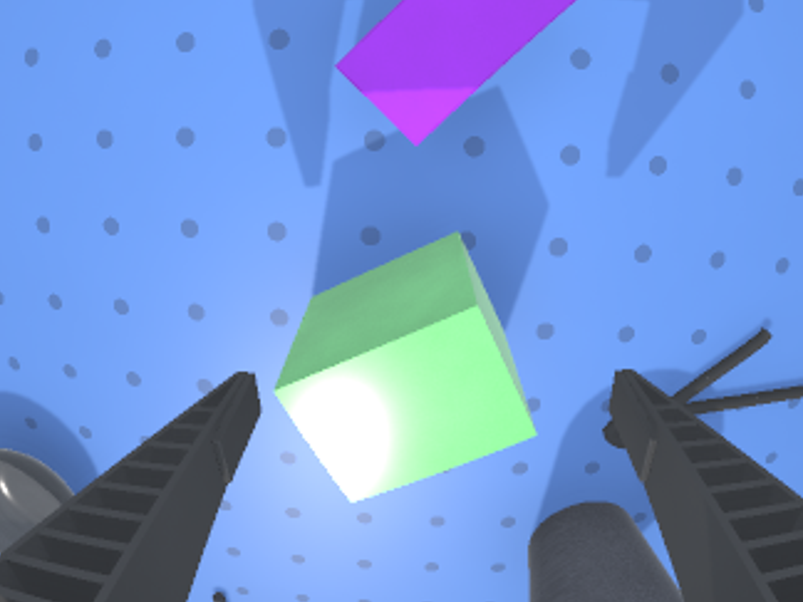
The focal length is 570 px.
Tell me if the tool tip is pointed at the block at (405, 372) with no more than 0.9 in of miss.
yes
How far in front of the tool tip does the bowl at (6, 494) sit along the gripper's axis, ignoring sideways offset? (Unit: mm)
57 mm
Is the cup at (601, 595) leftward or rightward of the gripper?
right
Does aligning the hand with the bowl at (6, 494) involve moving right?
no
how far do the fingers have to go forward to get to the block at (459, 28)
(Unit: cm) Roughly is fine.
3 cm
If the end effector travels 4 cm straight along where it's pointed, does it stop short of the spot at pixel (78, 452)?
yes
